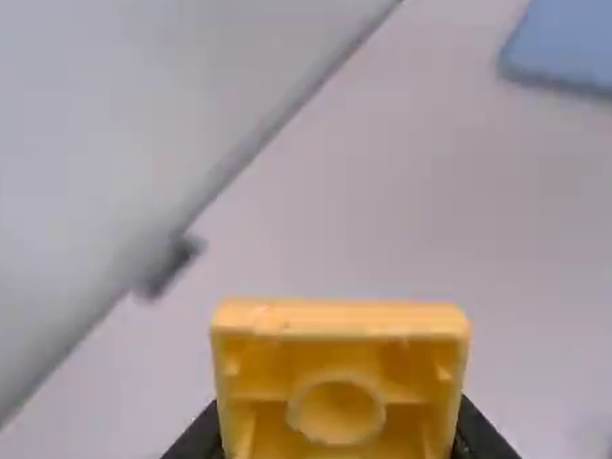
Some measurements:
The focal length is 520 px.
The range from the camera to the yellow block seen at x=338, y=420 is 7 cm.
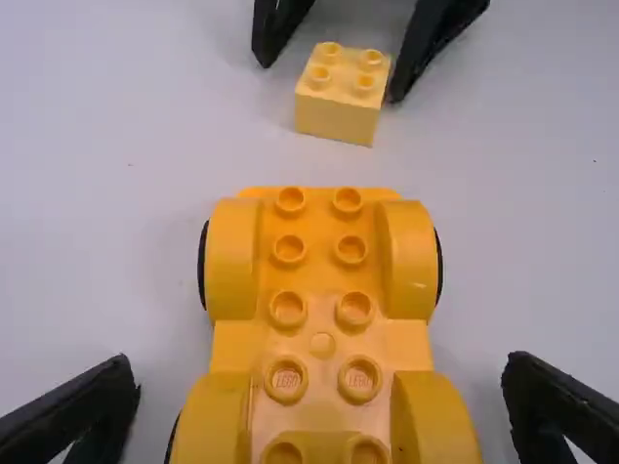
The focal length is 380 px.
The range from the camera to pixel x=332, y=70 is 15 cm.
